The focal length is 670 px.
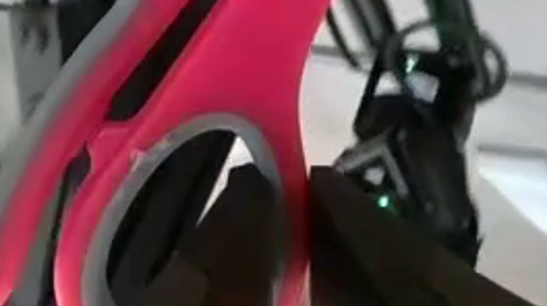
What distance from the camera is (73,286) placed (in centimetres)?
9.6

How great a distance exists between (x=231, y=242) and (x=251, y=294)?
0.013 m

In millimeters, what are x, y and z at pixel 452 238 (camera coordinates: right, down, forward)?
(100, 47, 397)

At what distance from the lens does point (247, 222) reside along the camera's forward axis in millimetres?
85

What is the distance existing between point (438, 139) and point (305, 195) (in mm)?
335

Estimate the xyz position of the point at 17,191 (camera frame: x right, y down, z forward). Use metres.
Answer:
(-0.035, 0.005, 0.090)

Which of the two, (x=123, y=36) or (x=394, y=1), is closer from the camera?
(x=123, y=36)

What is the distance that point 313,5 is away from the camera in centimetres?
9.3

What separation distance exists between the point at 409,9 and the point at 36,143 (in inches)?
13.96

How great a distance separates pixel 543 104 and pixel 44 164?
1833 mm

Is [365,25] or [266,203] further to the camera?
[365,25]

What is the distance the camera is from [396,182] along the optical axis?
16.12 inches

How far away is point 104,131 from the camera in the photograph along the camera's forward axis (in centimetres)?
9.5

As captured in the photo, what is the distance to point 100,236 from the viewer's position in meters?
0.095

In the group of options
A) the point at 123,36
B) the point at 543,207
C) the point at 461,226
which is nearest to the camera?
the point at 123,36

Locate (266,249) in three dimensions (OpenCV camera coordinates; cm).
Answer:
(-0.1, 1.1, 7.9)

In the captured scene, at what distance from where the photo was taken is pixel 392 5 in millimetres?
418

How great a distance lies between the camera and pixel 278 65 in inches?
3.70

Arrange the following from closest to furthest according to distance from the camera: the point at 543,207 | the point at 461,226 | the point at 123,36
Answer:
1. the point at 123,36
2. the point at 461,226
3. the point at 543,207

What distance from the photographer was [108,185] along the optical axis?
94 mm
